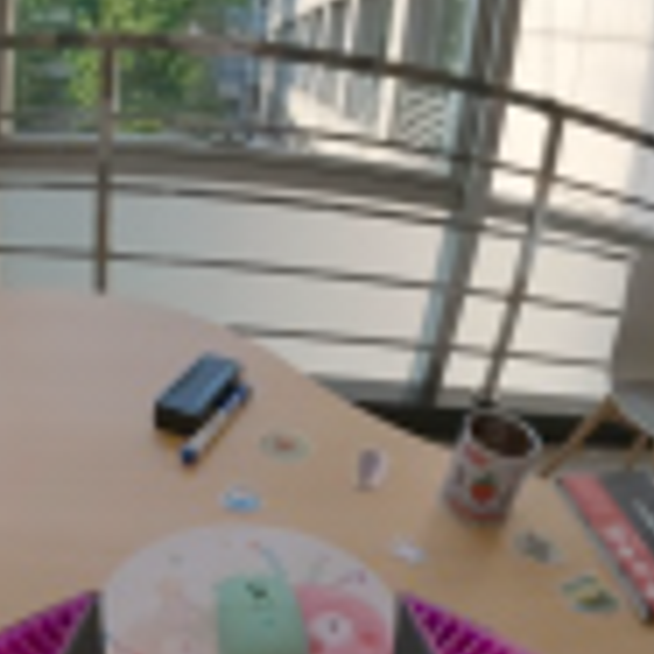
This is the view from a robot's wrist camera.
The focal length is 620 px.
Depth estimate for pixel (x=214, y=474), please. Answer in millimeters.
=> Roughly 553 mm.
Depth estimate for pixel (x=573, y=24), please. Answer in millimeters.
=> Roughly 1741 mm.
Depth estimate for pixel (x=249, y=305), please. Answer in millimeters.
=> Roughly 1901 mm.
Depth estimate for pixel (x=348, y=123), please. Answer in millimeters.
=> Roughly 1736 mm.
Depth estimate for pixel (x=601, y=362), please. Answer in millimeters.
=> Roughly 2076 mm.
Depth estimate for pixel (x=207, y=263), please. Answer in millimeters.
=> Roughly 1801 mm.
